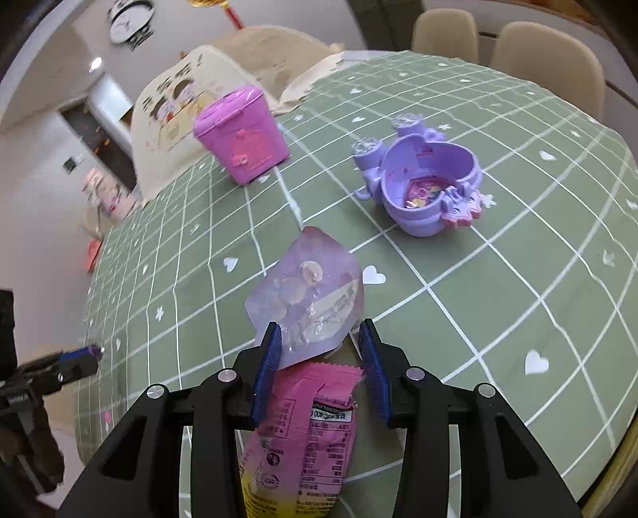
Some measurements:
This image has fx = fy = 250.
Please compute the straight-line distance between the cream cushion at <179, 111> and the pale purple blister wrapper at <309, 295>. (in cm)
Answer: approx 48cm
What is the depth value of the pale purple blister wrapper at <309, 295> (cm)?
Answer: Around 14cm.
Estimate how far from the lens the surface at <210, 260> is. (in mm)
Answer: It's 213mm away.
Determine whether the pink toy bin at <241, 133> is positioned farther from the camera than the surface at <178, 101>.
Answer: No
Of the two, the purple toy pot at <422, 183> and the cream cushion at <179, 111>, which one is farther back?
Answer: The cream cushion is further away.
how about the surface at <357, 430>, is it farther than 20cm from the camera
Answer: No
